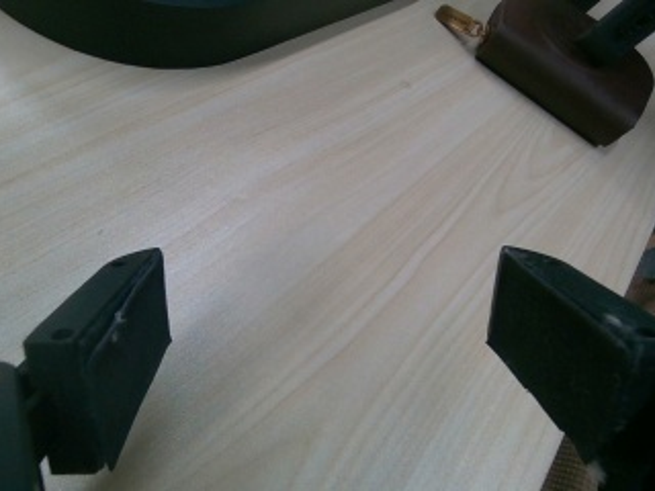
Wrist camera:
Input: camera to the point at (482, 238) distance pls
Answer in mm. No need to be exact.
Output: 207
Input: Is the point at (353, 449) further back in the scene than the point at (70, 408)?
Output: yes
Input: I'd like the distance from the camera to the point at (132, 150). Answer in mm. No need to be exact.
Output: 155
Input: At what distance from the camera does the point at (170, 365) appear, in mm? No need to be exact.
Output: 127
Input: From the camera, how far is the point at (572, 399), in mm? No need to be exact.
Output: 78
Input: Next, the distance between the point at (132, 150) and the point at (70, 408). Answer in mm. No need to be exact.
Output: 115
Input: Does the point at (424, 127) fall at a range of less than 300 mm from the camera?
Output: yes
